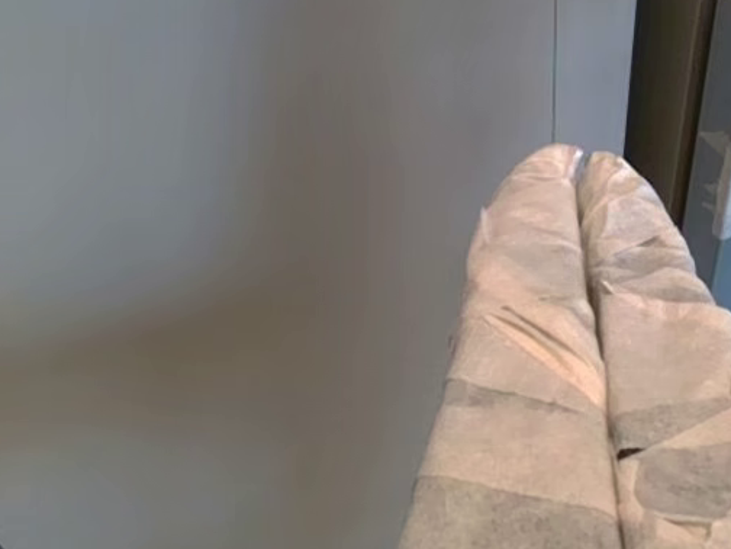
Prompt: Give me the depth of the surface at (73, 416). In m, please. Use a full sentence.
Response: The distance between the lens and the surface at (73, 416) is 0.672 m.

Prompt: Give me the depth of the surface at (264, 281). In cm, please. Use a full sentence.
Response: The surface at (264, 281) appears at a camera distance of 66.5 cm.

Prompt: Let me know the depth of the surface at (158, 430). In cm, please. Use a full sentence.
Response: Looking through the camera, the surface at (158, 430) is about 72.1 cm away.

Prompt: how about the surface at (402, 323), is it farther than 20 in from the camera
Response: yes

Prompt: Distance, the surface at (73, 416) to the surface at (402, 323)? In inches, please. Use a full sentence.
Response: The distance from the surface at (73, 416) to the surface at (402, 323) is 9.8 in.

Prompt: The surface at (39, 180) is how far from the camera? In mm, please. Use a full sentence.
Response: The surface at (39, 180) has a depth from the camera of 541 mm.

